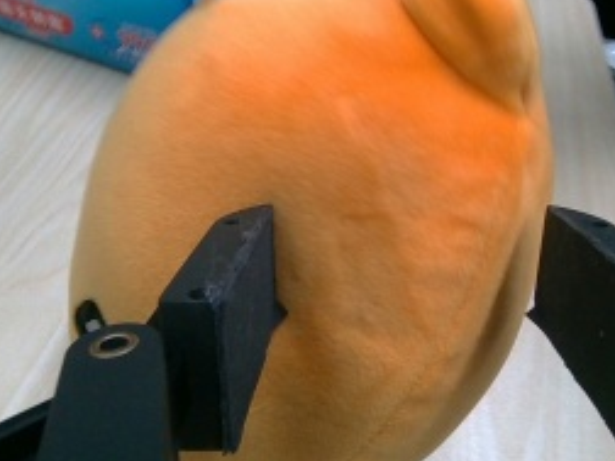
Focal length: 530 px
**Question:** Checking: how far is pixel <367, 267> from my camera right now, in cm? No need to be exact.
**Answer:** The depth is 9 cm.

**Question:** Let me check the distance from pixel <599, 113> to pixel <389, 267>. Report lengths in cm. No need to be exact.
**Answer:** Around 25 cm.

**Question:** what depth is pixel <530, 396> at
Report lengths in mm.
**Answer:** 180 mm from the camera.

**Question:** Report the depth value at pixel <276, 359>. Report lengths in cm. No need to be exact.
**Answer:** Roughly 9 cm.

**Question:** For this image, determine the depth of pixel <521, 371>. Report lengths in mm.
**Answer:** Somewhere near 186 mm.

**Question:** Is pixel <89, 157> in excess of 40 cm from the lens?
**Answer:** nope

